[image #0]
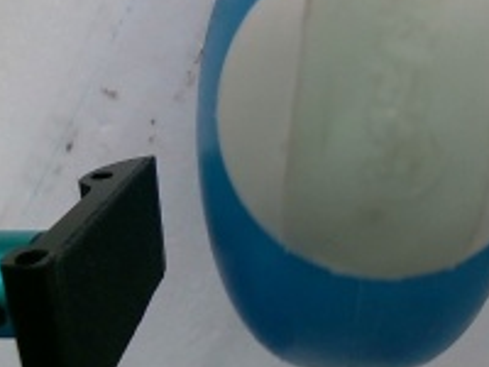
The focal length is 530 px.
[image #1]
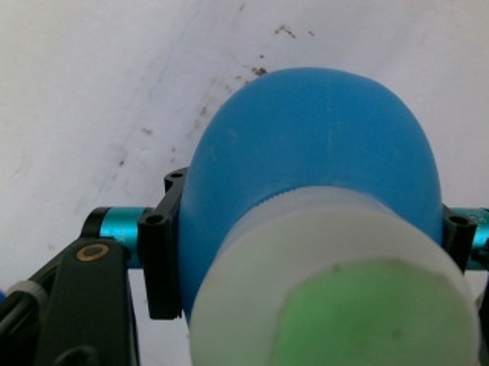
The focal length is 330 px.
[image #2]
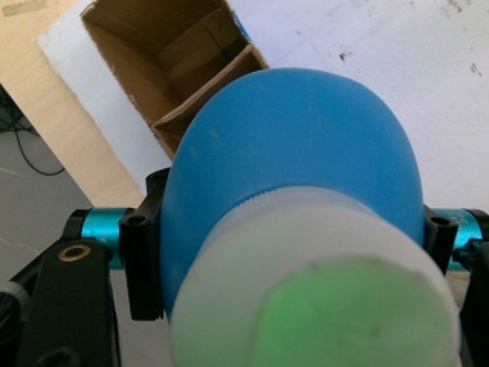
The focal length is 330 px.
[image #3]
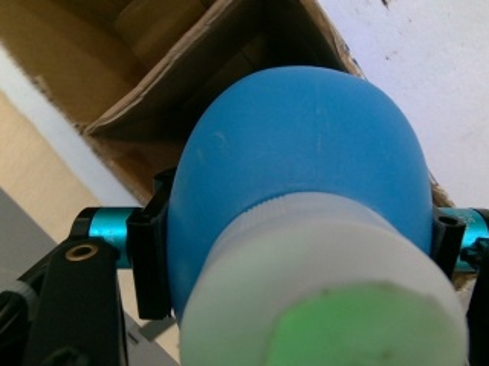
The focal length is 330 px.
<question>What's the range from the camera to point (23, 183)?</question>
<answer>0.335m</answer>
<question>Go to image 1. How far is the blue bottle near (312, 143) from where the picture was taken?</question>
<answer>0.089m</answer>
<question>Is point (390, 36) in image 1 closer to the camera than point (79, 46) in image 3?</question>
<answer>No</answer>
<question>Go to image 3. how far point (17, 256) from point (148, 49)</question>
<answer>1.120m</answer>
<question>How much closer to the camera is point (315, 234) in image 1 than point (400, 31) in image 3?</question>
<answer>0.199m</answer>
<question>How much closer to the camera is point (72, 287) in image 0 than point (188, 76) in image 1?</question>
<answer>0.165m</answer>
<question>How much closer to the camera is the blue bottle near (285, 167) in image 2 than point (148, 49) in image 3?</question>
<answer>0.192m</answer>
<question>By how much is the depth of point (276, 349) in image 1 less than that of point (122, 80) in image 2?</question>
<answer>0.196m</answer>
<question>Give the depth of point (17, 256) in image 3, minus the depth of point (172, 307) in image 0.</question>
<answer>0.841m</answer>
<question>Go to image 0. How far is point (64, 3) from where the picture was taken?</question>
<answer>0.251m</answer>
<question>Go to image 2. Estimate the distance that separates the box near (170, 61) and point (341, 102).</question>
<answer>0.349m</answer>
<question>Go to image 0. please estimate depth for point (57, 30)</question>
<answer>0.254m</answer>
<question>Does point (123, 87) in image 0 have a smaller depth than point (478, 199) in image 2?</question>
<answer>Yes</answer>
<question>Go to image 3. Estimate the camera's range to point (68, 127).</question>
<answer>0.309m</answer>
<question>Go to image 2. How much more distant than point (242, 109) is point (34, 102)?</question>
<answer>0.353m</answer>
